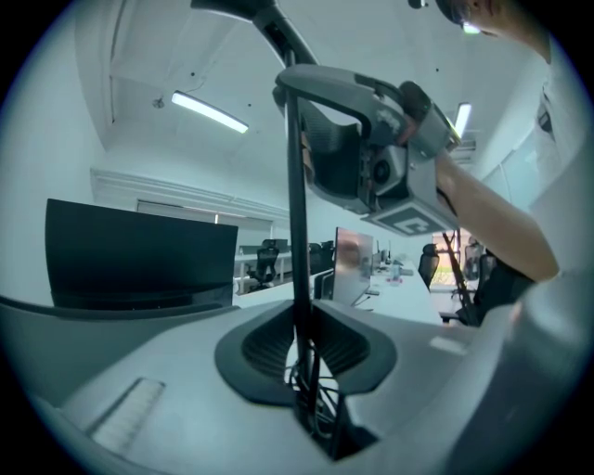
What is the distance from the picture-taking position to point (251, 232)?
3.879 m

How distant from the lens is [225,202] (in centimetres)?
283.3

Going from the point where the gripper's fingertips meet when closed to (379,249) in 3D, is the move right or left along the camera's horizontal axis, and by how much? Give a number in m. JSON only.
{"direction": "right", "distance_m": 2.034}

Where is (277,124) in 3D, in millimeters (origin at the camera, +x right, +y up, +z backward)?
(-423, 2179, -2326)

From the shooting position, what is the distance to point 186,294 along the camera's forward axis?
1.141 feet

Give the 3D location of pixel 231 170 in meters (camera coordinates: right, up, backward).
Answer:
(-1.588, 1.540, -2.967)

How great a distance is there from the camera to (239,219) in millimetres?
3604

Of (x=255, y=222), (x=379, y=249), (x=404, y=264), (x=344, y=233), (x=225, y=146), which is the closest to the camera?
(x=344, y=233)

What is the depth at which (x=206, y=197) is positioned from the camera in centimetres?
242.1

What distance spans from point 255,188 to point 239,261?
1909 mm

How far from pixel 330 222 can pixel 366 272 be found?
11.350ft

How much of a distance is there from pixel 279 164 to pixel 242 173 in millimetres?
1075

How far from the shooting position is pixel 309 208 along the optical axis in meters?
4.603

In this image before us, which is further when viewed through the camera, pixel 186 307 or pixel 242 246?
pixel 242 246

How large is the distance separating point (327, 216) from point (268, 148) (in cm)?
250.0

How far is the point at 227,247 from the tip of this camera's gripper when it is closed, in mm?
450

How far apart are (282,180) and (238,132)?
210.4 cm

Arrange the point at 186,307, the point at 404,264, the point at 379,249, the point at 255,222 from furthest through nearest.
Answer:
1. the point at 255,222
2. the point at 379,249
3. the point at 404,264
4. the point at 186,307

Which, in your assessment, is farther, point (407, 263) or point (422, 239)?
point (422, 239)

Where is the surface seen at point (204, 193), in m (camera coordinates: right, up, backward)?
(-1.782, 0.790, -2.312)

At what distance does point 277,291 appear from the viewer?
1092 millimetres

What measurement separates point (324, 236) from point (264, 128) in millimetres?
3199

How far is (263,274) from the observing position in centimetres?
268.8

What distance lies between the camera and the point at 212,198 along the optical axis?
254.9 centimetres

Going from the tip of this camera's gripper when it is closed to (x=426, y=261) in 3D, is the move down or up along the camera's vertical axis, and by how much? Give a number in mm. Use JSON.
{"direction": "down", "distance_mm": 333}

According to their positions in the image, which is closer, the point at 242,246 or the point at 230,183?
the point at 230,183

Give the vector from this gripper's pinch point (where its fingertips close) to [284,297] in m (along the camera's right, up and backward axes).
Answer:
(-0.111, -0.408, -0.867)
